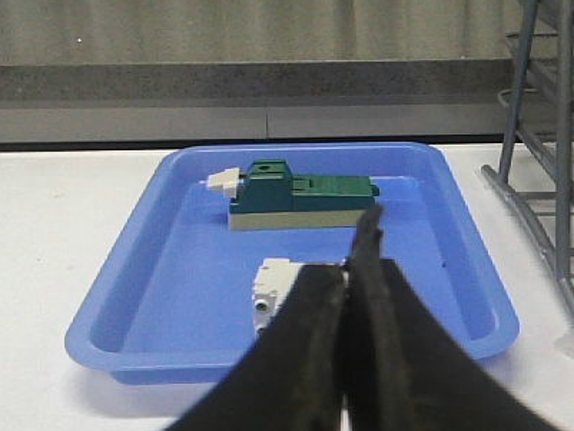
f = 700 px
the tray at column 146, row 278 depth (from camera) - 20.0 inches
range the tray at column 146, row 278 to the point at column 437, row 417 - 17.8 inches
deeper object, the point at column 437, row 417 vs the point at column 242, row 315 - the point at column 242, row 315
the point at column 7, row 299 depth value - 20.0 inches
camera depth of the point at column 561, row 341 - 17.2 inches
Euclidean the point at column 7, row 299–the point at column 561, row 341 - 14.4 inches
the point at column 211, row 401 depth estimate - 3.0 inches
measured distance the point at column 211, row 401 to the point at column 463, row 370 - 1.1 inches
